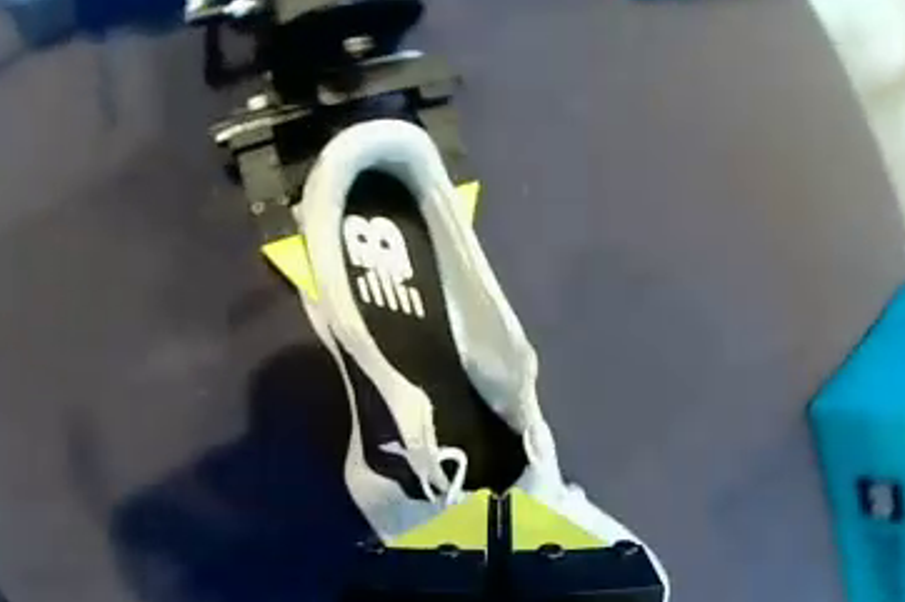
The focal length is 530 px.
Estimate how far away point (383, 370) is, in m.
0.213
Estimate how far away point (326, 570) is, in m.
0.279
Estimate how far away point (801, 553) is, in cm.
42.6
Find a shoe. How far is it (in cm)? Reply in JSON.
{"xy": [413, 320], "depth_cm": 27.3}
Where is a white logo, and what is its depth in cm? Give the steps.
Position in the image: (376, 248)
Opposite edges: (368, 218), (393, 309)
Apparent size = √((393 - 368)² + (309 - 218)²) = 94 px
Real size ≈ 5.0 cm
Distance from the camera = focal length · real size / apparent size = 530 · 5.0 / 94 = 28.2 cm
